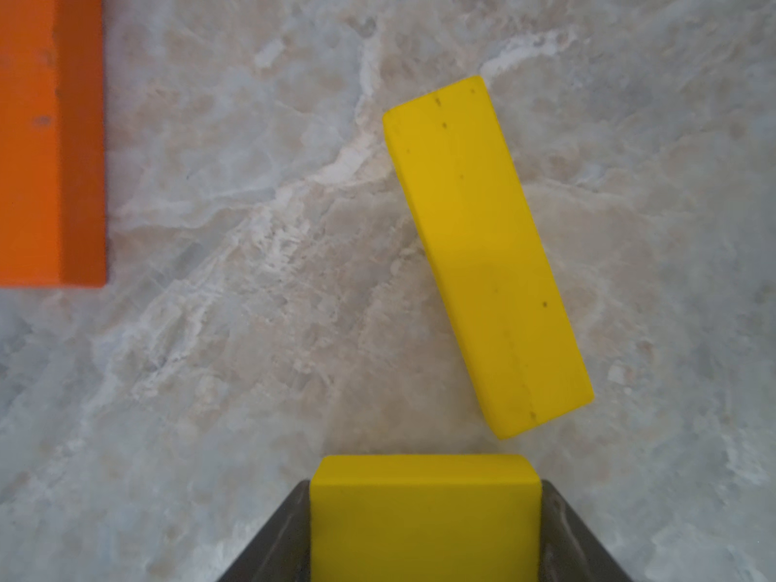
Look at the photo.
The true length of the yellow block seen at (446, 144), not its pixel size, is 9 cm.
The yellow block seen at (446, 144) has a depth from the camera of 9 cm.
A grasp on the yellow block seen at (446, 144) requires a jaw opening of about 3 cm.
